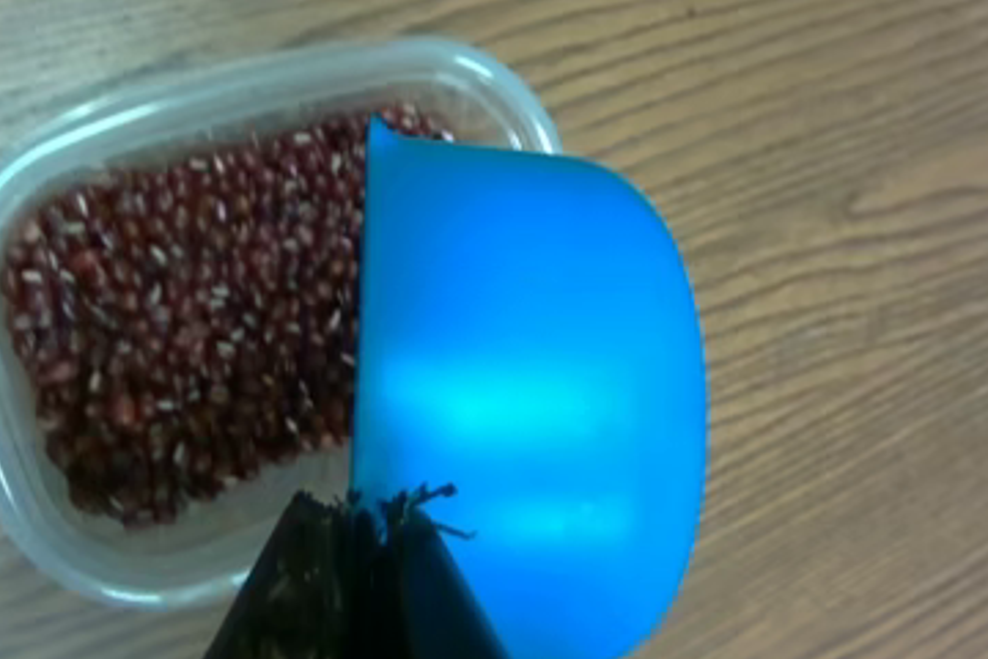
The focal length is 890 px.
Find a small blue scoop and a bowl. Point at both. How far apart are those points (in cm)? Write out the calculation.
Small blue scoop: pixel (531, 369), depth ≈ 10.7 cm
Bowl: pixel (182, 561), depth ≈ 23.0 cm
Gap across the image ≈ 9.8 cm
Depth gap = 23.0 − 10.7 = 12.3 cm
Total distance = √(gap across the image² + depth gap²) = √(9.8² + 12.3²) = 15.7 cm
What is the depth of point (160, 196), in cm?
23.6
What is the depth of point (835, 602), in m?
0.349
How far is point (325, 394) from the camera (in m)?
0.259
